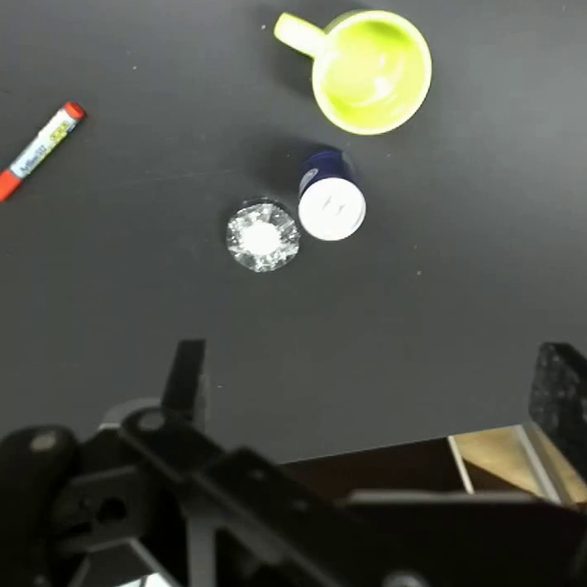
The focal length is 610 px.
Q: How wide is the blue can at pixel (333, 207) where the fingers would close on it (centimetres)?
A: 5.0cm
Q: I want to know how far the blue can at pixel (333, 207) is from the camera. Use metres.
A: 0.484m
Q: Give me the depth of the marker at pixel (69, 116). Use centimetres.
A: 55.1cm
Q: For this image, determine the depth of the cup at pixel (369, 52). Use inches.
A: 20.0in
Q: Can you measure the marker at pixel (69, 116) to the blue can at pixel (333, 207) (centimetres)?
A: 25.9cm
